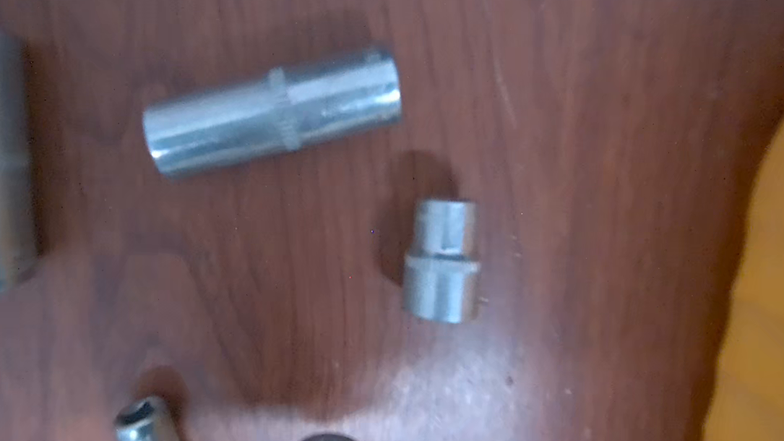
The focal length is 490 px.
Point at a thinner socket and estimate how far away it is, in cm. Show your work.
Location: (316, 102)
Opposite edges: (148, 148), (398, 77)
Apparent size = sqrt((398 - 148)**2 + (148 - 77)**2) = 260 px
True size ~ 4.7 cm
Depth = focal length * true size / apparent size = 490 * 4.7 / 260 = 8.9 cm
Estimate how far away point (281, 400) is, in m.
0.12
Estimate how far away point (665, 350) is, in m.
0.11
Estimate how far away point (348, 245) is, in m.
0.11
